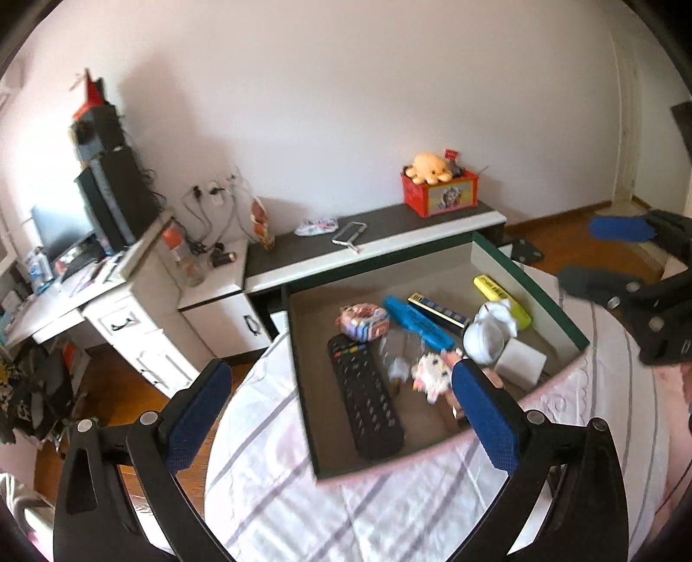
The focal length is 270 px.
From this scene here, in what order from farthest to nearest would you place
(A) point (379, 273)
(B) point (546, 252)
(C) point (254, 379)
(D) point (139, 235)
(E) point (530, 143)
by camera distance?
(B) point (546, 252), (E) point (530, 143), (D) point (139, 235), (A) point (379, 273), (C) point (254, 379)

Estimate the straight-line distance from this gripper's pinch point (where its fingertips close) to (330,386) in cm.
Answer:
14.3

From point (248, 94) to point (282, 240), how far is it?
0.667 m

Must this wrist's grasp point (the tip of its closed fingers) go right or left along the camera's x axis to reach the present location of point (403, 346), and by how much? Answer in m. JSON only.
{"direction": "right", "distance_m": 0.066}

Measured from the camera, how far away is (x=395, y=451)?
0.184m

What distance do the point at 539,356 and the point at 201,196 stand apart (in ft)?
4.031

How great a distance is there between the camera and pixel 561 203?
1518 mm

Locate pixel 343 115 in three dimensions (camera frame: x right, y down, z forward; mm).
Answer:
(17, -711, 964)

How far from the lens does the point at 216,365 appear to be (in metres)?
0.094

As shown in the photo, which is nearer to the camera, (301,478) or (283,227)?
(301,478)

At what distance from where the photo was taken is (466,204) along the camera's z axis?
111.5cm

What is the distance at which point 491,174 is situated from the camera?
1267 millimetres

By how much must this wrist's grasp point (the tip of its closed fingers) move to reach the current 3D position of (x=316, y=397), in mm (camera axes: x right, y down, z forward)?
(-22, 77, 116)

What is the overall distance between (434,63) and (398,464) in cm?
140.7

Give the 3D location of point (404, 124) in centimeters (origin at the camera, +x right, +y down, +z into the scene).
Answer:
(29.8, -72.5, 103.5)

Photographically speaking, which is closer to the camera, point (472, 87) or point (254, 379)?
point (254, 379)

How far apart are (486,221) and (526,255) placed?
614 millimetres

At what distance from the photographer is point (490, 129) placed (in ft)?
3.601

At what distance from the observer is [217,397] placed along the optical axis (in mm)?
89

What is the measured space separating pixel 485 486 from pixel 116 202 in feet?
3.661

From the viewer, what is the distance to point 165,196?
97.2cm

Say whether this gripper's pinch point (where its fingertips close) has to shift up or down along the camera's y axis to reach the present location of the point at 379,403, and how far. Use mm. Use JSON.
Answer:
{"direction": "down", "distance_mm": 73}

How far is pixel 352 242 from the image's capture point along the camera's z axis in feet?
3.439

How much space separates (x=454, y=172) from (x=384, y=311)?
1097 mm

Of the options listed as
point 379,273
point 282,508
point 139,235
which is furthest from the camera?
point 139,235

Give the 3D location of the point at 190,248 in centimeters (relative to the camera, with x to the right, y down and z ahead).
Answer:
(-69.3, -16.6, 110.5)

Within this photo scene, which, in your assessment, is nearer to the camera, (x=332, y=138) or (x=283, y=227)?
(x=332, y=138)
